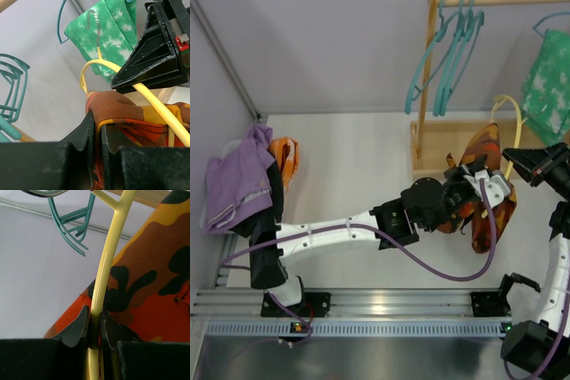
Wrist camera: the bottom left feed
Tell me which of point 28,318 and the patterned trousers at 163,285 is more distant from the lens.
Of the two, point 28,318 and the patterned trousers at 163,285, the farther is point 28,318.
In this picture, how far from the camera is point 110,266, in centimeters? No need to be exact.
Relative to the camera, point 110,266 sits at a depth of 11 centimeters.
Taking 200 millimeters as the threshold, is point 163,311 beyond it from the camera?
No
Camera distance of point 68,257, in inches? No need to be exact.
The estimated depth of point 68,257 from the camera is 39 inches.
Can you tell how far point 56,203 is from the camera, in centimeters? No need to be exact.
The distance from the camera to point 56,203 is 86 centimeters.
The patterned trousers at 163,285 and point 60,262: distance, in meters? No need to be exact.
The distance of the patterned trousers at 163,285 from point 60,262 is about 0.89 meters.
